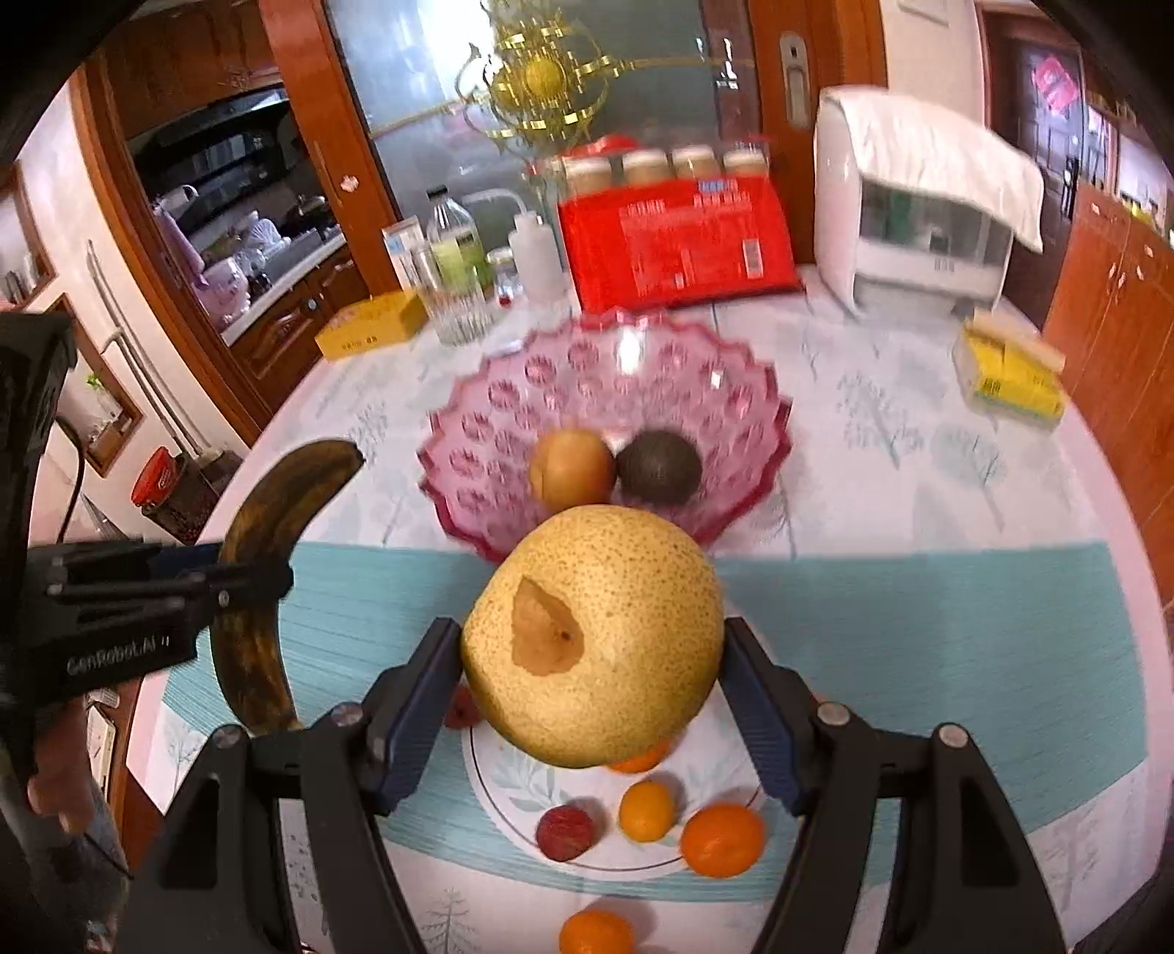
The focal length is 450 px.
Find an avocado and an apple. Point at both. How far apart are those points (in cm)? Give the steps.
Avocado: pixel (656, 468), depth ≈ 29.2 cm
Apple: pixel (569, 464), depth ≈ 29.2 cm
Gap across the image ≈ 5.7 cm
Depth gap = 29.2 - 29.2 = 0.0 cm
Total distance = √(gap across the image² + depth gap²) = √(5.7² + 0.0²) = 5.7 cm
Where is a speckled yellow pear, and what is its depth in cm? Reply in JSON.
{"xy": [593, 632], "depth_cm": 9.3}
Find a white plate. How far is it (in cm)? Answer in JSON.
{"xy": [506, 788], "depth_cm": 23.3}
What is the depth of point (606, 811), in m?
0.216
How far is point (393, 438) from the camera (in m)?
0.457
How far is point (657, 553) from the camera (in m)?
0.102
